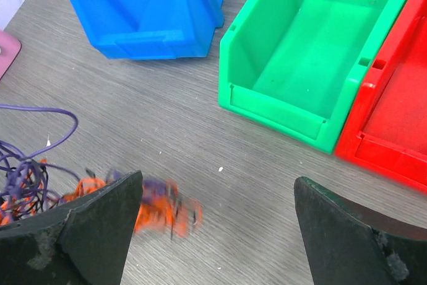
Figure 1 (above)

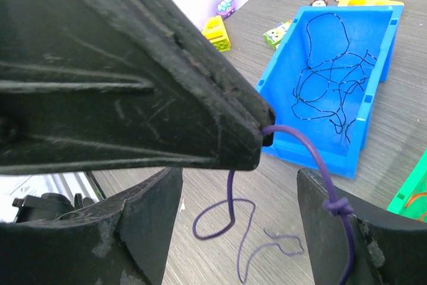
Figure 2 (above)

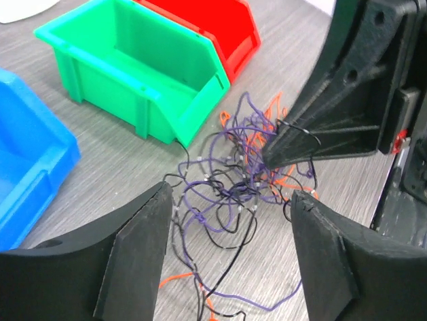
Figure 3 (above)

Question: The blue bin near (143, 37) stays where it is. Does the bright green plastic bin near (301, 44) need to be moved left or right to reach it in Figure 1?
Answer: left

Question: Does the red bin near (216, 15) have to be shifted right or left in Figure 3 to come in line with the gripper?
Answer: right

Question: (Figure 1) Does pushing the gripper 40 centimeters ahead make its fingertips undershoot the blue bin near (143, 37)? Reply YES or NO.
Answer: NO

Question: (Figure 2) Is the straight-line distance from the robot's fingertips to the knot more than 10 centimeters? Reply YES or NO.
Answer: NO

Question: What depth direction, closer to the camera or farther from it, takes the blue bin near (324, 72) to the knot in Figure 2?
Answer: closer

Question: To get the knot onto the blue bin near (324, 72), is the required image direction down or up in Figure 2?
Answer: up

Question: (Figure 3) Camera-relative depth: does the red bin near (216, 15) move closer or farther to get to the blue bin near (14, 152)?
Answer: closer

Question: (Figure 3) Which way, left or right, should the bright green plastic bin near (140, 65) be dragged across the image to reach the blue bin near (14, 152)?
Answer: left

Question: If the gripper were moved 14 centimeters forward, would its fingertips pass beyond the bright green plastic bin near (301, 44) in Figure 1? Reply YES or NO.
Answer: NO

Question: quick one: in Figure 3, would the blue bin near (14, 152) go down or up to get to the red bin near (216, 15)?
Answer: up

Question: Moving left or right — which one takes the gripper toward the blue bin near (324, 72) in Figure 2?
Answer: right

